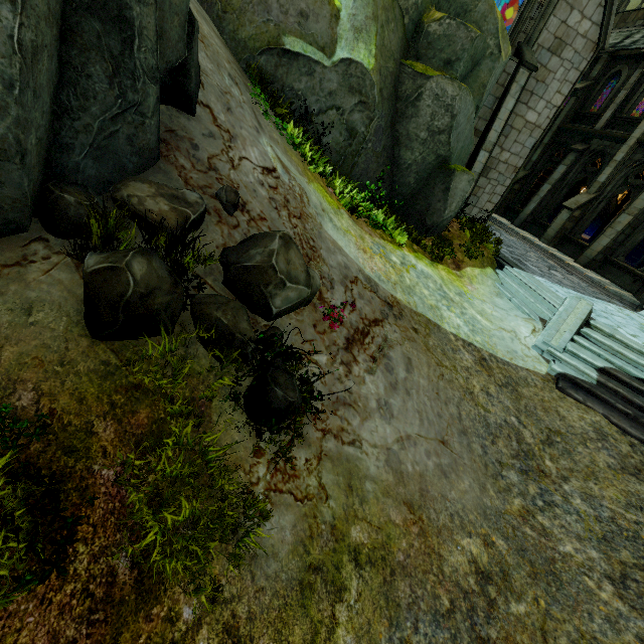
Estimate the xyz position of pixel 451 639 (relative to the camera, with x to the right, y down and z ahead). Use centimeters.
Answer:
(127, 311, 316)

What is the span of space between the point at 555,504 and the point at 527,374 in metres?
3.05

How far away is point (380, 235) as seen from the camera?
8227 millimetres

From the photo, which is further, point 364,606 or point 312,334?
point 312,334

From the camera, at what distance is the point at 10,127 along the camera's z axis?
2160 mm

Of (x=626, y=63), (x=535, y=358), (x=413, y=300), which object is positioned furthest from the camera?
(x=626, y=63)

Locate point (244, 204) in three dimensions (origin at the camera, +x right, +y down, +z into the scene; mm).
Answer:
(-1113, -1674, 4598)

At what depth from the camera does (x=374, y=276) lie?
652 cm

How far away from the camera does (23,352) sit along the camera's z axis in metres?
2.50

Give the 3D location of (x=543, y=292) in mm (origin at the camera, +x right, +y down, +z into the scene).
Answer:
(6831, -914, 9914)

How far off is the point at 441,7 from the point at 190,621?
14.1m

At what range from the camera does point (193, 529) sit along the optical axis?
2.57 metres

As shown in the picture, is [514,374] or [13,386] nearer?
[13,386]

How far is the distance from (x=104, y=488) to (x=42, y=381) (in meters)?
0.94

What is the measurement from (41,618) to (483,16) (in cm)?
1451

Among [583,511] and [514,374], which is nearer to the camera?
[583,511]

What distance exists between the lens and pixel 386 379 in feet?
16.2

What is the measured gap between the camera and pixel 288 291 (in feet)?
12.6

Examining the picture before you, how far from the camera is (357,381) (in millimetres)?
4523

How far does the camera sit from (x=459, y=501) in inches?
169

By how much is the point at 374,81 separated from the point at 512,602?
9942mm

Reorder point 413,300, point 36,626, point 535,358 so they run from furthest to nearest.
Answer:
point 535,358
point 413,300
point 36,626

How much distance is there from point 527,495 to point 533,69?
14647 mm
